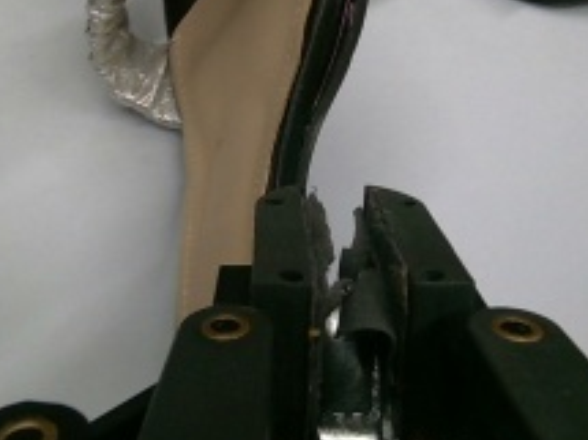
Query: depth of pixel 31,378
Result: In camera coordinates, pixel 31,378 has a depth of 16 centimetres.
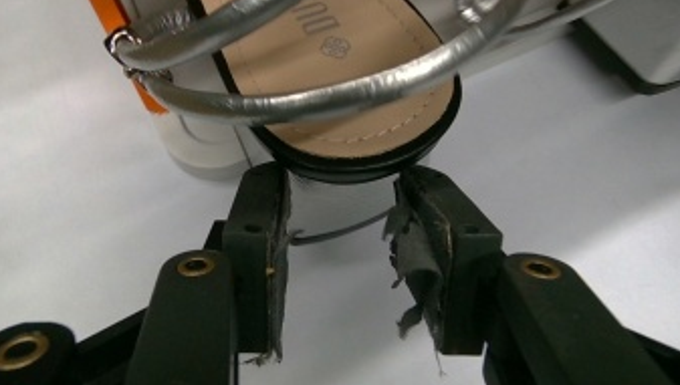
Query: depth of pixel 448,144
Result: In camera coordinates, pixel 448,144 has a depth of 17 centimetres.
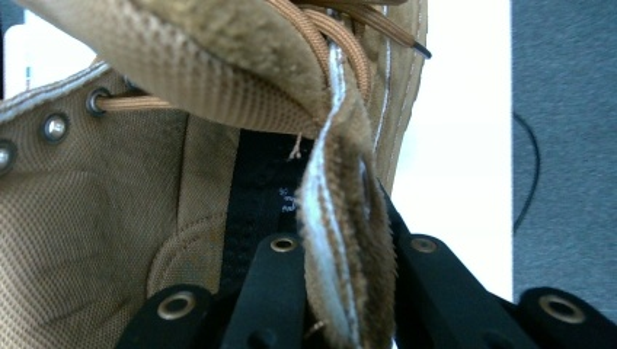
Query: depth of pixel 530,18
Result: In camera coordinates, pixel 530,18 has a depth of 88 centimetres.
